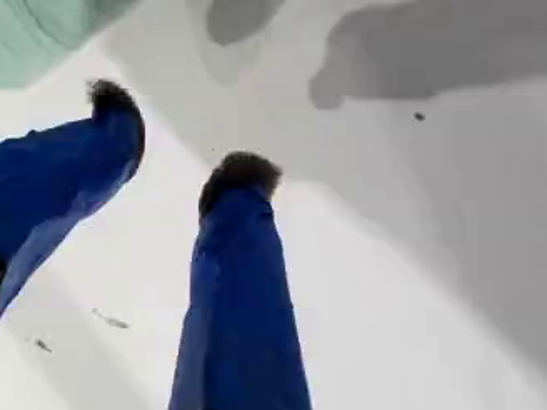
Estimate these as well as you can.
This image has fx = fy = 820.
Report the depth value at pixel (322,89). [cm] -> 16.7 cm
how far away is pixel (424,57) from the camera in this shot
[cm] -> 15.5 cm
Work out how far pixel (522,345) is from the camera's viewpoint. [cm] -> 17.5 cm
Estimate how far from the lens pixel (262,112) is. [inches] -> 6.9 in
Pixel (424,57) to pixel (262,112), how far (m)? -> 0.037 m
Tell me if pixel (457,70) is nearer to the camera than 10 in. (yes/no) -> yes
